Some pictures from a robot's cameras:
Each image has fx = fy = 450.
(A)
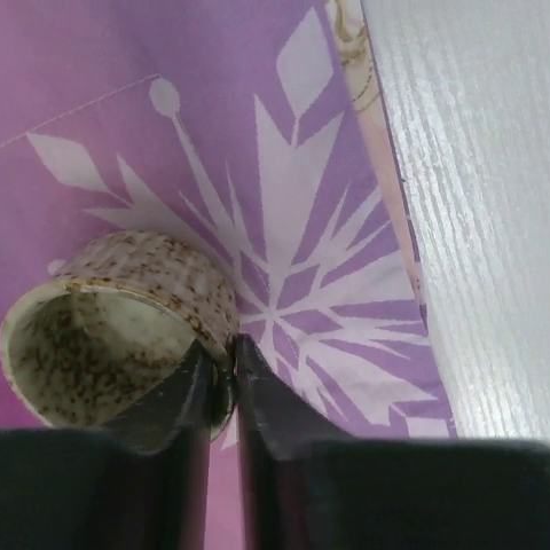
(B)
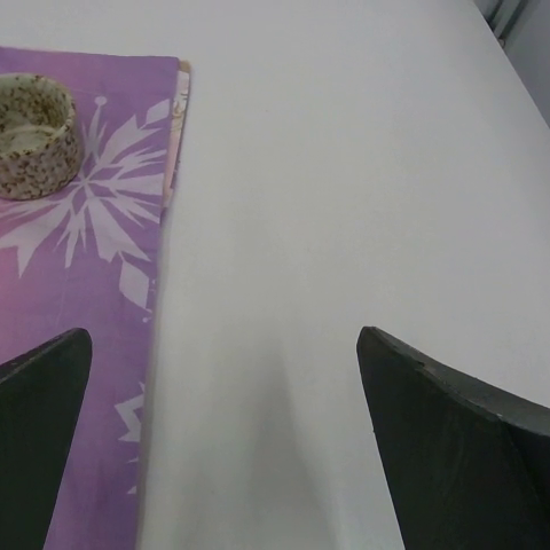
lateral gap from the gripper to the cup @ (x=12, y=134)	left: 14.0 cm
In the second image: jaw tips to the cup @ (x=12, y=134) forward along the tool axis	17.6 cm
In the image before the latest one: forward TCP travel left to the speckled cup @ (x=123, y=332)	0.7 cm
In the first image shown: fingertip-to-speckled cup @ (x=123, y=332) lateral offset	left: 3.6 cm
